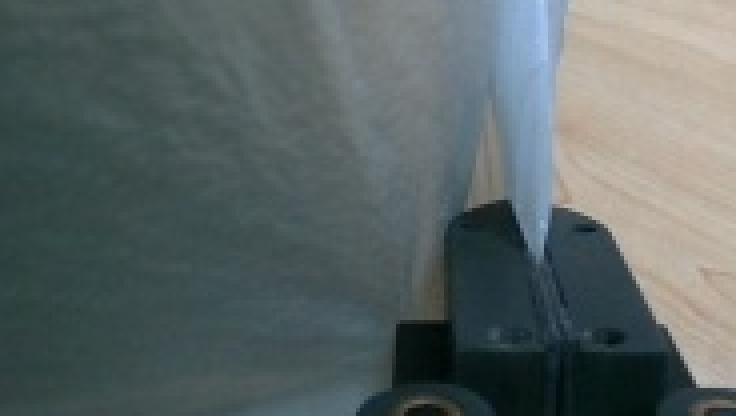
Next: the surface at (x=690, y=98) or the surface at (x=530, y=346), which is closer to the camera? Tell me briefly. The surface at (x=530, y=346) is closer to the camera.
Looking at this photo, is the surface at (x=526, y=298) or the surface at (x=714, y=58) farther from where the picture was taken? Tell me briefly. It's the surface at (x=714, y=58).
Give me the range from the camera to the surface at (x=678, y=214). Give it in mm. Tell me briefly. Somewhere near 209 millimeters.
